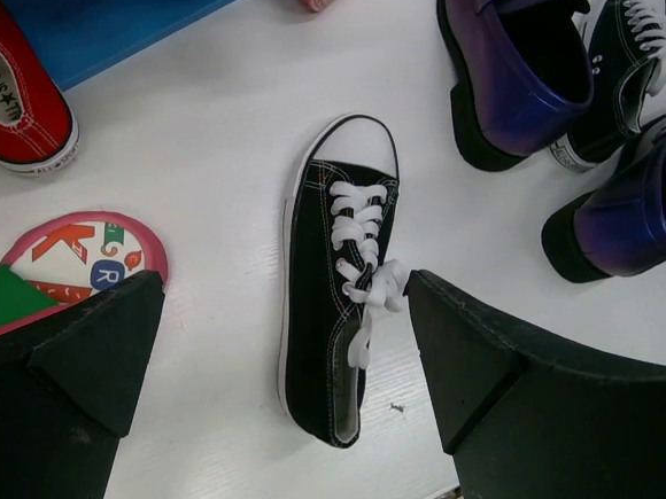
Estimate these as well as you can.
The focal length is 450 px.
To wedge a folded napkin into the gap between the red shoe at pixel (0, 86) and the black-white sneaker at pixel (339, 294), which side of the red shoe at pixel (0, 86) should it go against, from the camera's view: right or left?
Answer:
right
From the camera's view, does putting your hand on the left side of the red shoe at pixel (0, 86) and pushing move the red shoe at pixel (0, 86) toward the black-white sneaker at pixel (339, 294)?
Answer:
yes
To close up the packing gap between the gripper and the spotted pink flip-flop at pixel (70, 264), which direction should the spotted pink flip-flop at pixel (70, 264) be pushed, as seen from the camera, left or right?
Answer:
right
